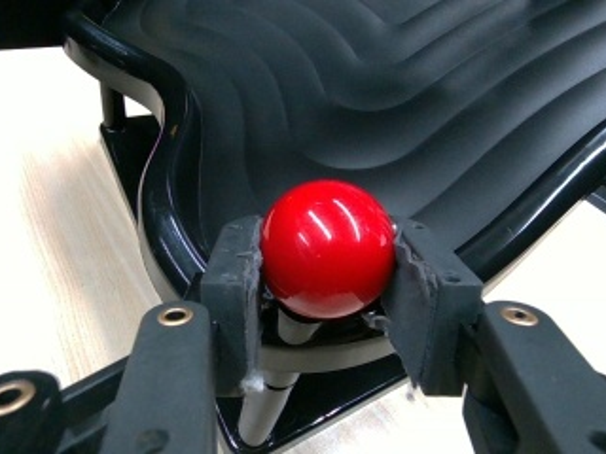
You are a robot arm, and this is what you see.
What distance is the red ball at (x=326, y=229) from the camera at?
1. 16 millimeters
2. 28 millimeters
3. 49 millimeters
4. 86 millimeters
4.
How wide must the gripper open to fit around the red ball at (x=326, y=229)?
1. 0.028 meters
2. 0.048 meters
1.
